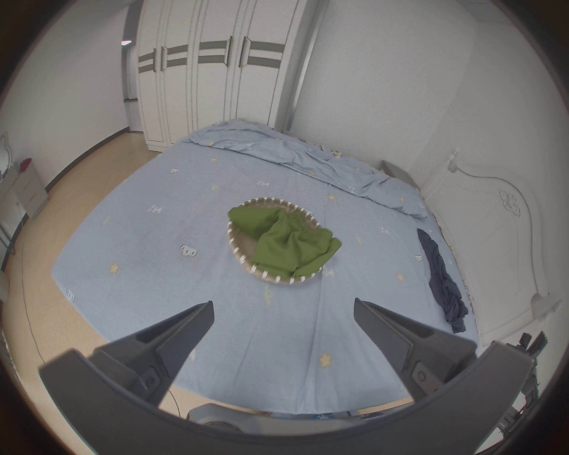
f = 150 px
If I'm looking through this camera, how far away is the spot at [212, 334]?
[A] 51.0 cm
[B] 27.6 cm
[B] 27.6 cm
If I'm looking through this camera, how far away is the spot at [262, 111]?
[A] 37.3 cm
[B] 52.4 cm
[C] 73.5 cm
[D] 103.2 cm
[D] 103.2 cm
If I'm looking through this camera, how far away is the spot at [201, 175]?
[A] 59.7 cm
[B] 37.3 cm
[A] 59.7 cm
